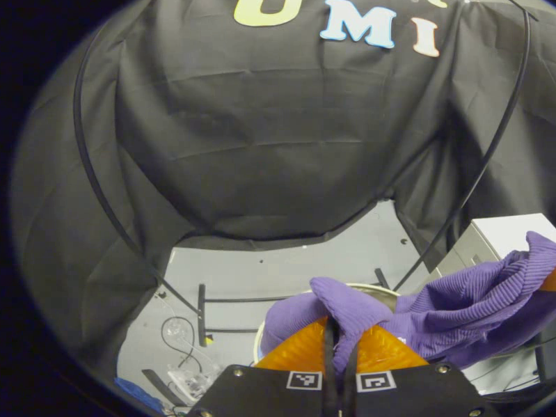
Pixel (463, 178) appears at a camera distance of 811 millimetres.
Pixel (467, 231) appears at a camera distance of 489 millimetres.
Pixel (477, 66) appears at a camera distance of 558 millimetres.
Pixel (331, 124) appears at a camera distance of 879 millimetres.
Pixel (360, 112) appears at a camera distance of 862 millimetres.
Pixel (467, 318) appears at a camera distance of 92 millimetres.
